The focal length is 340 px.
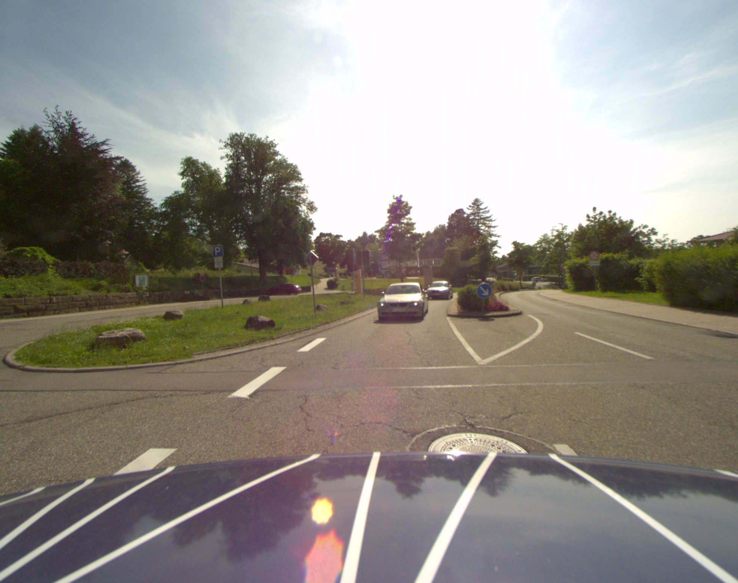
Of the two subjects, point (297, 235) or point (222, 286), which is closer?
point (222, 286)

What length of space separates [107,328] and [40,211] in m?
48.7

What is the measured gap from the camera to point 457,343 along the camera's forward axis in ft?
27.9

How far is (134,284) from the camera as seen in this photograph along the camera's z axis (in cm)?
2447

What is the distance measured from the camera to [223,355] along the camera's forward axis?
7.84m

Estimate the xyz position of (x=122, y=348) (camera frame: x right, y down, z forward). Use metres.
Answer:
(-5.37, 1.22, 7.66)

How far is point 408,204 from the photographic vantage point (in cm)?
3546

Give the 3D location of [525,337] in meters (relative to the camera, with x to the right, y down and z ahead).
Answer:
(4.13, 1.21, 8.95)

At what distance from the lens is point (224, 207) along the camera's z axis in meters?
40.1

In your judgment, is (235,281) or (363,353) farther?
(235,281)

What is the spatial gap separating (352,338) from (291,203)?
37.0m

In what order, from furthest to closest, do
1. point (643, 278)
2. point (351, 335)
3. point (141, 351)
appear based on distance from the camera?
1. point (643, 278)
2. point (351, 335)
3. point (141, 351)

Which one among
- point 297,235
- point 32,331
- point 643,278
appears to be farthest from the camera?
point 297,235

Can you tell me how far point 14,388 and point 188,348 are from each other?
9.36 feet

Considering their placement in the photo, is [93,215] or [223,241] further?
[93,215]

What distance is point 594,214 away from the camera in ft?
115

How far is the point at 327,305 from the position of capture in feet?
59.9

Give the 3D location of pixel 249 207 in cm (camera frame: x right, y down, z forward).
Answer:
(-1511, -1071, 4350)

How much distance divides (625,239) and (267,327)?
37341 mm

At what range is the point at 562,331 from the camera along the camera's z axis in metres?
9.65

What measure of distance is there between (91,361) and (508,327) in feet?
34.7

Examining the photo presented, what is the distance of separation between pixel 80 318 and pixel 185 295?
1327 centimetres

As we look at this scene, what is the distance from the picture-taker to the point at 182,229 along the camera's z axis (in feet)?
205
